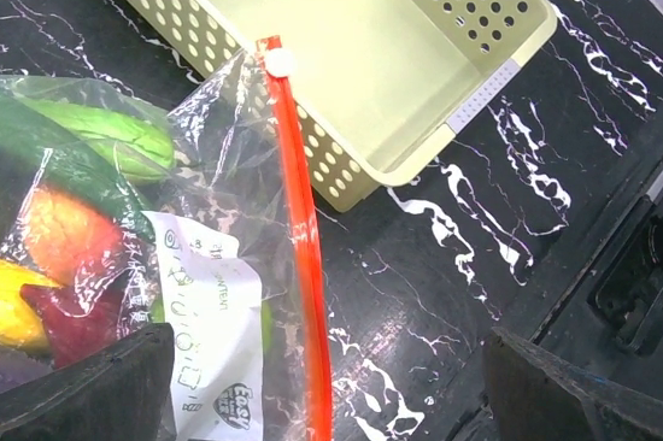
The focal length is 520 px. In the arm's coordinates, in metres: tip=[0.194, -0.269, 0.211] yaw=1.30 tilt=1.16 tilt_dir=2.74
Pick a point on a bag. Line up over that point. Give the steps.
Bag: at (57, 216)
Where the gripper would land: (255, 371)
Offset right in the image ≈ -0.101 m
Offset up in the image ≈ 0.074 m
Image right, in the arm's axes = (cos(yaw), sin(yaw)) = (cos(1.30), sin(1.30)) = (0.267, 0.964)
Image up, in the arm's axes = (-sin(yaw), cos(yaw)) = (-0.964, 0.267)
Move = offset right * image right + offset up * image up = -0.101 * (0.267, 0.964) + 0.074 * (-0.964, 0.267) = (-0.098, -0.078) m
New position = tip + move = (0.194, -0.269) + (-0.098, -0.078) = (0.096, -0.347) m
Distance to move = sqrt((-0.098)^2 + (-0.078)^2) = 0.125 m
Lined up already (within 0.02 m)? 0.125 >= 0.02, so no
